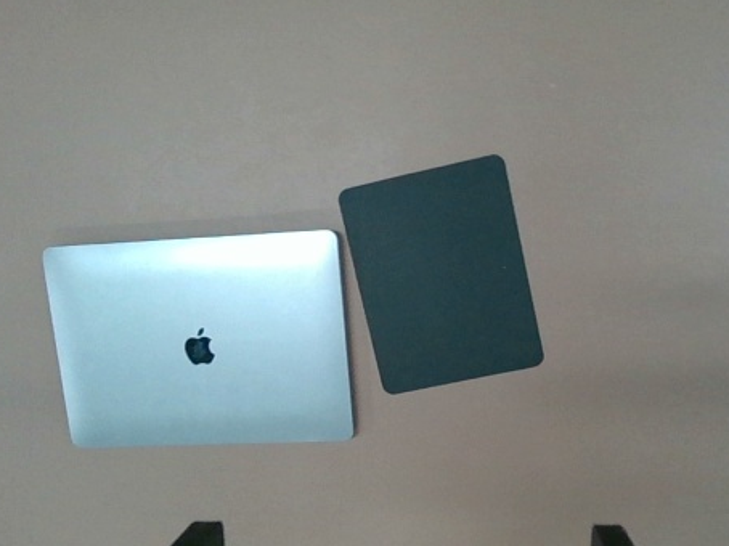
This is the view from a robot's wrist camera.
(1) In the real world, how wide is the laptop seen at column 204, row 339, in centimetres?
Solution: 21.0 cm
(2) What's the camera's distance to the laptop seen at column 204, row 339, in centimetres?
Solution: 62.8 cm
